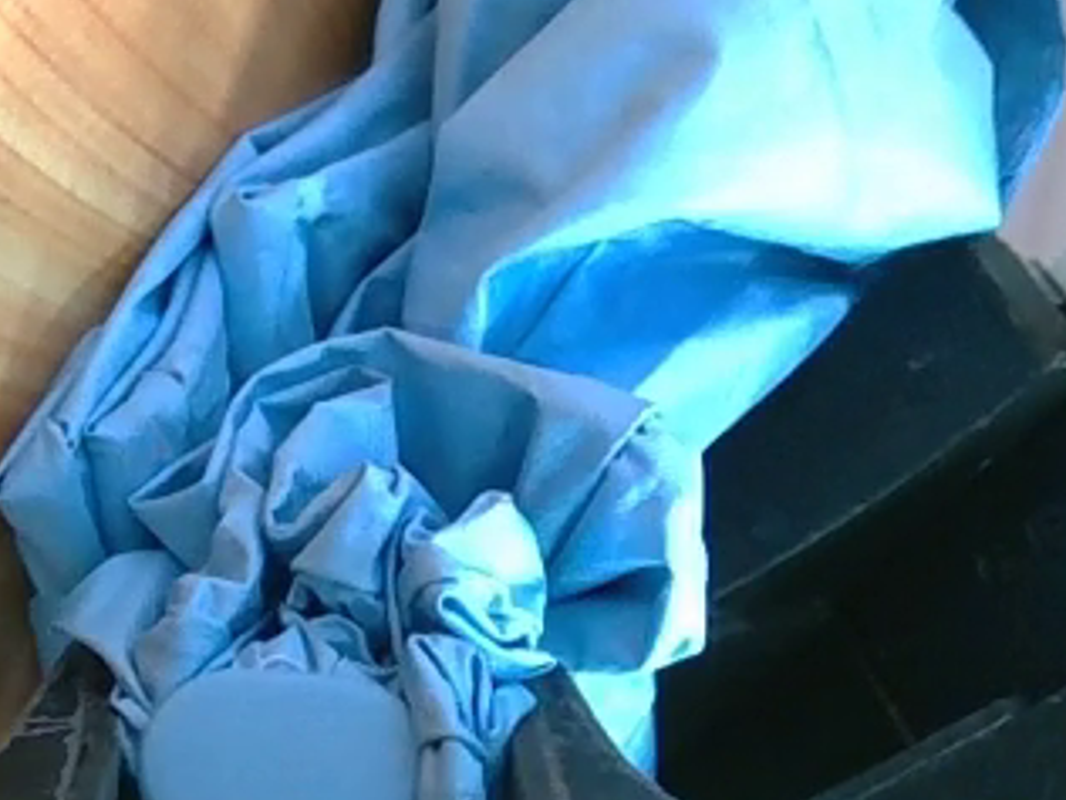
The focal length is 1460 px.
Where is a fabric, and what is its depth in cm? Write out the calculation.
Position in the image: (710, 86)
Edges: (146, 257), (704, 587)
Apparent size = sqrt((704 - 146)^2 + (587 - 257)^2) = 648 px
Actual size ≈ 6.4 cm
Depth = focal length * actual size / apparent size = 1460 * 6.4 / 648 = 14.4 cm
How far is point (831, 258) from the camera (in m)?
0.16
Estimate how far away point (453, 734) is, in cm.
11.9
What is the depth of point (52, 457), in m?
0.13
